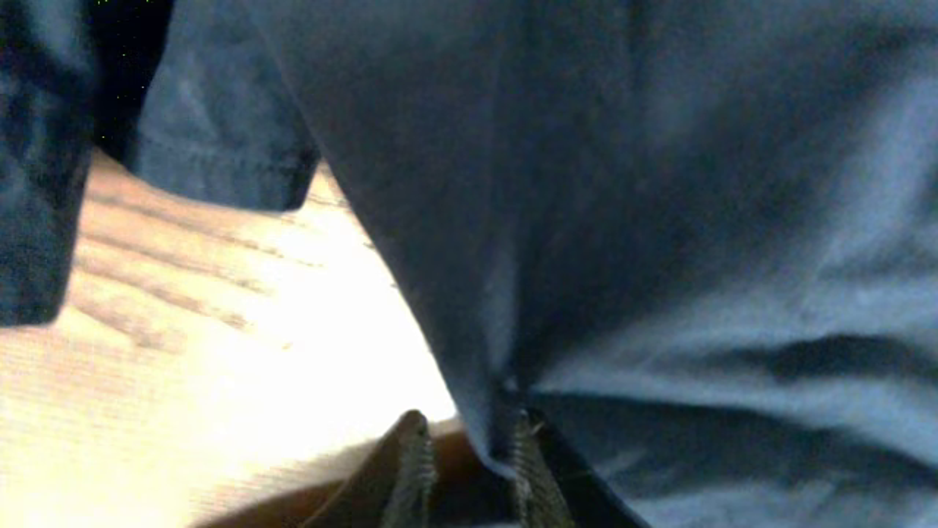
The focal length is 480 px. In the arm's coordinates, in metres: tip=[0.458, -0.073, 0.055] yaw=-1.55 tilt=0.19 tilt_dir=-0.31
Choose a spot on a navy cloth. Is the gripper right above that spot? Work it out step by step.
Navy cloth: pixel (636, 170)
Spot straight below the gripper: (458, 322)
Error right in the picture ≈ 0.052 m
Error up in the picture ≈ 0.047 m
Picture right, in the arm's axes = (cos(yaw), sin(yaw)) = (cos(-1.55), sin(-1.55)) = (0.021, -1.000)
Picture up, in the arm's axes = (-sin(yaw), cos(yaw)) = (1.000, 0.021)
Move = error right × picture right + error up × picture up = 0.052 × (0.021, -1.000) + 0.047 × (1.000, 0.021) = (0.048, -0.051) m
New position = tip + move = (0.458, -0.073) + (0.048, -0.051) = (0.506, -0.124) m
Length of the move = √(0.048² + (-0.051)²) = 0.070 m
Lined up (within 0.02 m)? 0.070 ≥ 0.02, so no
